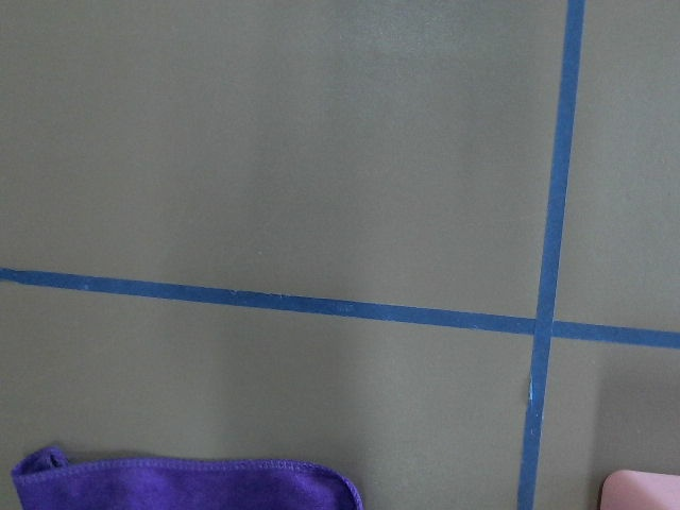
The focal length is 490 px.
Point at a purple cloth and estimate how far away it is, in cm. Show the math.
Pixel: (121, 483)
Edges: (13, 478), (345, 478)
Apparent size = 345 - 13 = 332 px
Real size ≈ 21.1 cm
Distance from the camera = focal length × real size / apparent size = 490 × 21.1 / 332 = 31.1 cm
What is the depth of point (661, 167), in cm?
29.2
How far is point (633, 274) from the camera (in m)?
0.294
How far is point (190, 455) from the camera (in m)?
0.317
